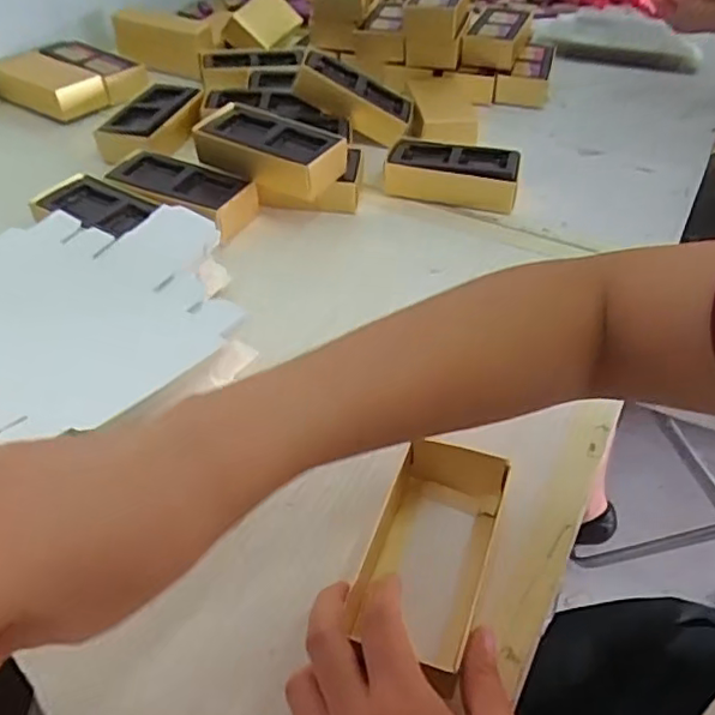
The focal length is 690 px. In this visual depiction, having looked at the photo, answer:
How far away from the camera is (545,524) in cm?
38.0

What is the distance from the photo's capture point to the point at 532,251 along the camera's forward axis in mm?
555

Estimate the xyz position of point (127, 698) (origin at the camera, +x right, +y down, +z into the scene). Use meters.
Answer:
(-0.099, 0.147, 0.301)

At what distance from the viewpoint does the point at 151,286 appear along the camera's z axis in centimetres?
44.6

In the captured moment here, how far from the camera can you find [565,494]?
395 mm

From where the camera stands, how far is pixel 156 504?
0.721 ft

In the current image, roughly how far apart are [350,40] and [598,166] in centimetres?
30.5

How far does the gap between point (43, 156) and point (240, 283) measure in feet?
1.00

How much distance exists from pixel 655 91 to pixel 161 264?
62.3cm

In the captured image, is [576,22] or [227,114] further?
[576,22]

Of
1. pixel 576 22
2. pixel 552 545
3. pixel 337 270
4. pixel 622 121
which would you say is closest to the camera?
pixel 552 545

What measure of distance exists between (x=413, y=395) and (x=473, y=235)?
0.33 m

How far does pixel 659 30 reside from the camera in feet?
3.06

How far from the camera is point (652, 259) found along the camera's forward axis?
12.40 inches

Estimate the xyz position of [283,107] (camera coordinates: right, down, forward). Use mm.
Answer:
(-72, -245, 687)

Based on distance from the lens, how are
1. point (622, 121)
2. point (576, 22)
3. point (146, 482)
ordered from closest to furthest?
point (146, 482) < point (622, 121) < point (576, 22)

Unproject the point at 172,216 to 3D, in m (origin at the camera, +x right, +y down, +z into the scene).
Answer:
(-0.128, -0.097, 0.486)

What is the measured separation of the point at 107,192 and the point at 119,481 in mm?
397

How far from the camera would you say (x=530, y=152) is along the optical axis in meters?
0.67

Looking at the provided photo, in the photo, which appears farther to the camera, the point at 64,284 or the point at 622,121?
the point at 622,121

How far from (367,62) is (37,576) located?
2.269 ft

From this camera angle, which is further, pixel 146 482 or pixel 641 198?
pixel 641 198

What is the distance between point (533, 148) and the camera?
0.68m
